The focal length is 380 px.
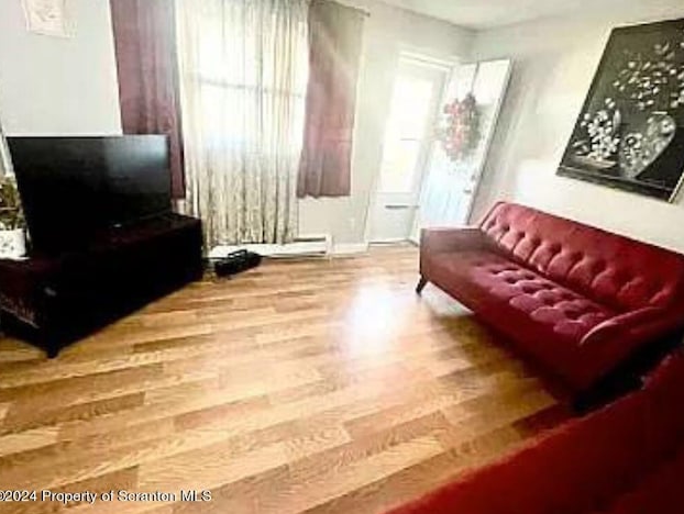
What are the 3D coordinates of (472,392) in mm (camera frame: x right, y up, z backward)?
(743, -775, -2197)

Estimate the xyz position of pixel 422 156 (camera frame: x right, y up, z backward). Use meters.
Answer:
(0.94, 1.17, -4.47)

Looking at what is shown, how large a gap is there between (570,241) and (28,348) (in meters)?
3.51

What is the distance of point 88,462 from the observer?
1535 mm

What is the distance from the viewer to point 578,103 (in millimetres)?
3001

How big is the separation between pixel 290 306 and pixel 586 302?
2.00 meters

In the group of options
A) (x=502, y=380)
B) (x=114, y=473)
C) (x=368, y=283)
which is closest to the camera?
(x=114, y=473)

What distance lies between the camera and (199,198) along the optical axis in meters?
3.12

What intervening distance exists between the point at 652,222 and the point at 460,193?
5.57 feet

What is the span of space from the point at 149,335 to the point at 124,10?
210cm

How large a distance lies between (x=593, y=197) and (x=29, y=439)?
12.1 feet

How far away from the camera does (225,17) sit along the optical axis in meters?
2.79

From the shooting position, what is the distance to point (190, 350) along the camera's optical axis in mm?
2280

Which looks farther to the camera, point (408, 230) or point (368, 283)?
point (408, 230)

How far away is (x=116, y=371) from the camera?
2038mm

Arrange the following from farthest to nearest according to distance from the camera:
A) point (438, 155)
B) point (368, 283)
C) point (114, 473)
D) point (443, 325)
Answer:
1. point (438, 155)
2. point (368, 283)
3. point (443, 325)
4. point (114, 473)

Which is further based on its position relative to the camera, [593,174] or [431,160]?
[431,160]

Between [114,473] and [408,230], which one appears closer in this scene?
[114,473]

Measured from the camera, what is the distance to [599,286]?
2.50 metres

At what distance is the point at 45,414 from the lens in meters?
1.73

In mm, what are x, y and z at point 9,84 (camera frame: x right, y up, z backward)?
(-2012, 1047, -2322)

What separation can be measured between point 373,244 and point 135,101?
2.76 m

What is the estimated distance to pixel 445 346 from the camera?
2.61 metres
